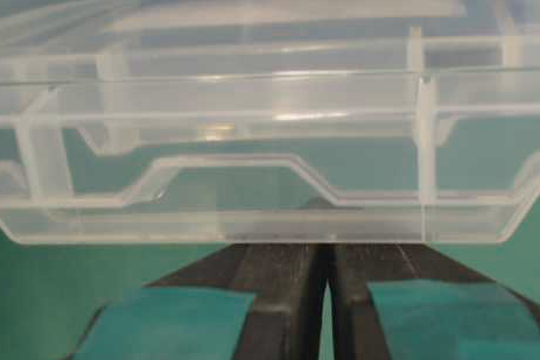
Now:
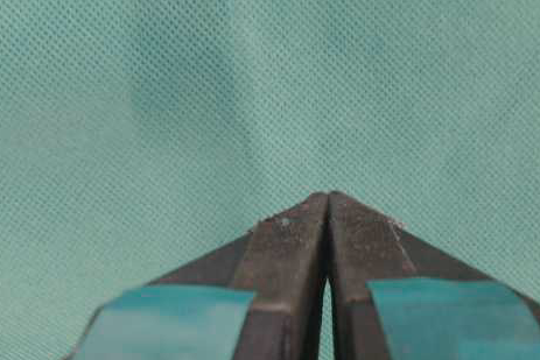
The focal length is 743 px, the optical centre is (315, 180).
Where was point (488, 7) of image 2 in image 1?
out of view
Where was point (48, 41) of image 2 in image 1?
out of view
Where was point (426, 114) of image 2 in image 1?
out of view
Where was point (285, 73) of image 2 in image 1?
out of view
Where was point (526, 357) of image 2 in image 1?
on the gripper
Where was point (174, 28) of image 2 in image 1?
out of view
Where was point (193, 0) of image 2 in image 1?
out of view
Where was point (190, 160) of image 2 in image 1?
out of view
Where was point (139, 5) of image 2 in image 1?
out of view
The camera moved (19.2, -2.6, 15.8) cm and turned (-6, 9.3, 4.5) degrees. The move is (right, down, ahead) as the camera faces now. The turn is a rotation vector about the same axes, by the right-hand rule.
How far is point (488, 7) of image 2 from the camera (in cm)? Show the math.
In image 1: out of view, so can't triangulate
Depth ≈ 17.9 cm
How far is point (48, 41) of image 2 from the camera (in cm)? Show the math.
In image 1: out of view, so can't triangulate
Depth ≈ 17.5 cm
